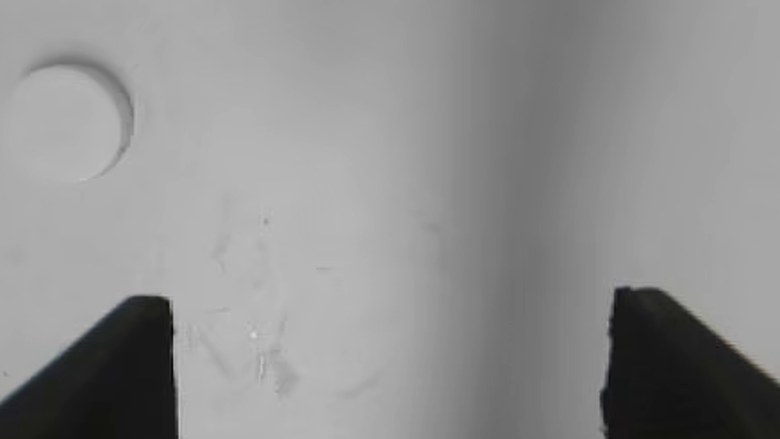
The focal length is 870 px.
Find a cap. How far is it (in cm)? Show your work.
Position in the image: (68, 122)
Endpoints: (69, 54), (69, 182)
Apparent size = 182 − 54 = 128 px
Physical size ≈ 4.4 cm
Depth = focal length × physical size / apparent size = 870 × 4.4 / 128 = 29.9 cm
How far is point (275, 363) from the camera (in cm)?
31.4
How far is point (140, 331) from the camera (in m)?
0.10
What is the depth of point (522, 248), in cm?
30.8
